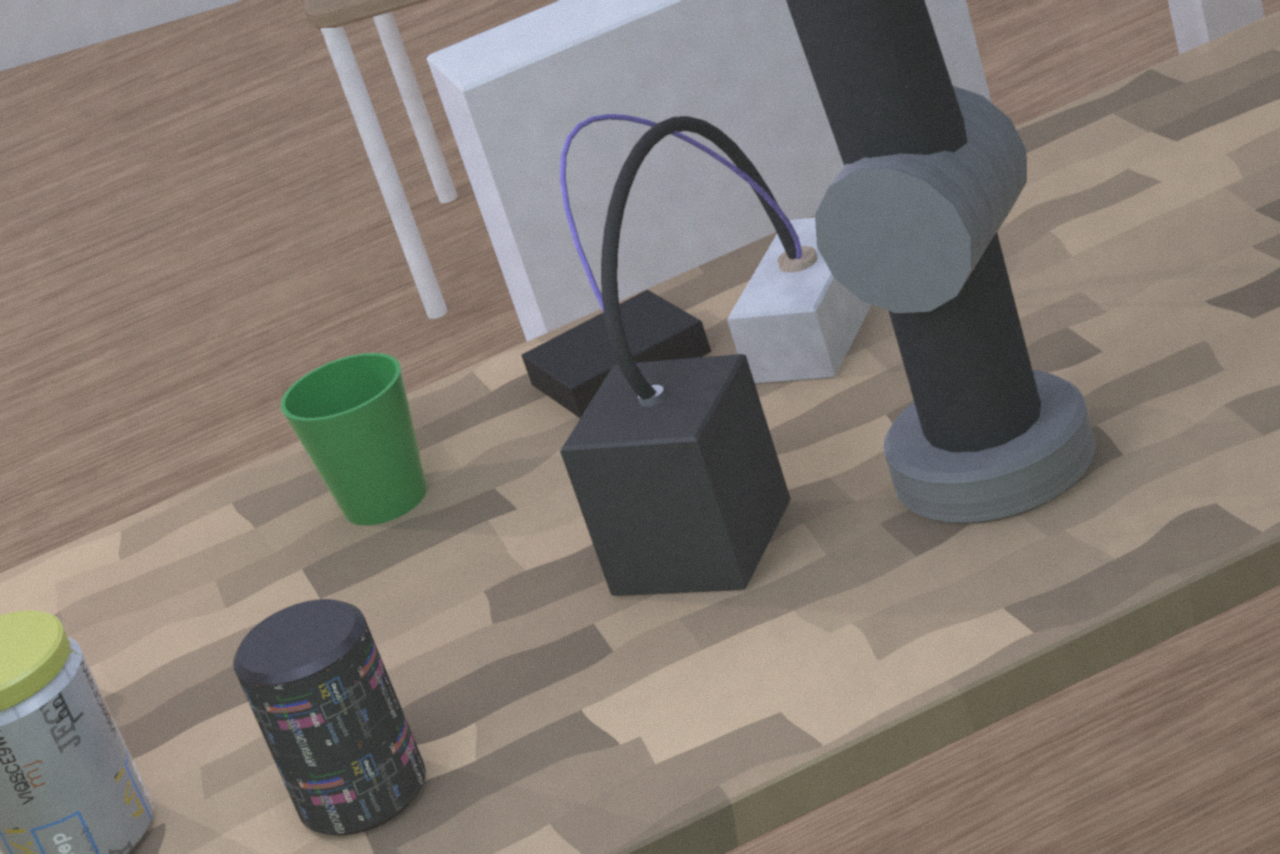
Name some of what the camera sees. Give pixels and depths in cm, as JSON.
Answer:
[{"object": "cup", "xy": [360, 435], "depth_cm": 174.9}, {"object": "box", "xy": [591, 355], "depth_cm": 185.1}]

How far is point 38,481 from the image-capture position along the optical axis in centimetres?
367.3

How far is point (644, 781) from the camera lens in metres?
1.47

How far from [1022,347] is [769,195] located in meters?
0.27

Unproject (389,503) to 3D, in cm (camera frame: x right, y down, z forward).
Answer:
(-16.1, 4.9, 178.3)

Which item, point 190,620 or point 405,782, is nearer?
point 405,782

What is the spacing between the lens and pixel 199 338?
3.92 metres

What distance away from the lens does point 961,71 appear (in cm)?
308.5

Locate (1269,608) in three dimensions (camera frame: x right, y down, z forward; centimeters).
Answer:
(59.9, 17.3, 264.9)

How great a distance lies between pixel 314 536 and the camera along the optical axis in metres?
1.80

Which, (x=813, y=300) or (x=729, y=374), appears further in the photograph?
(x=813, y=300)

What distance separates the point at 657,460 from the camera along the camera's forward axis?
1563 mm

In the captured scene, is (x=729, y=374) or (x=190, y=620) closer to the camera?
(x=729, y=374)

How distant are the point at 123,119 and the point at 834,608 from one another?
3473 mm

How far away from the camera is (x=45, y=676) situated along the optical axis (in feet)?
4.88

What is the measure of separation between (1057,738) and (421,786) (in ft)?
3.86

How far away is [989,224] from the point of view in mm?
1515

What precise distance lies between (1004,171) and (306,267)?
8.494 feet
